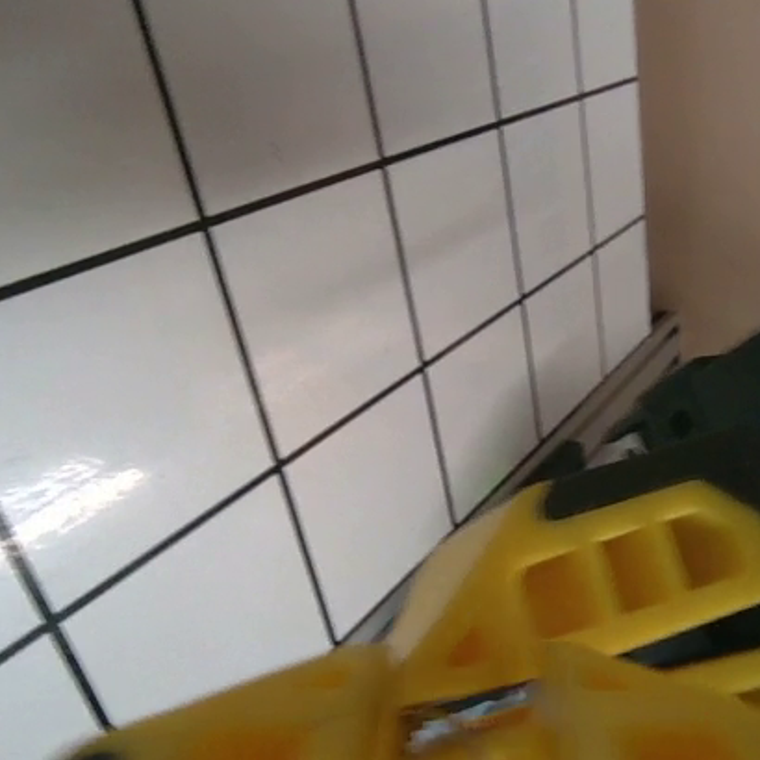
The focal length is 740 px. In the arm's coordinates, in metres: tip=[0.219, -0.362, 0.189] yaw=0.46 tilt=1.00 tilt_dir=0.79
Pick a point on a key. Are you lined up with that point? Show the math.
Key: at (462, 720)
Going straight down, the gripper lands at: (436, 667)
Gap right in the picture ≈ 0.001 m
Gap up in the picture ≈ -0.007 m
Picture right, in the arm's axes = (cos(yaw), sin(yaw)) = (cos(0.46), sin(0.46)) = (0.896, 0.444)
Picture up, in the arm's axes = (-sin(yaw), cos(yaw)) = (-0.444, 0.896)
Move = gap right × picture right + gap up × picture up = 0.001 × (0.896, 0.444) + (-0.007) × (-0.444, 0.896) = (0.004, -0.006) m
New position = tip + move = (0.219, -0.362) + (0.004, -0.006) = (0.223, -0.368) m
Length of the move = √(0.004² + (-0.006)²) = 0.007 m
Lined up (within 0.02 m)? 0.007 < 0.02, so yes
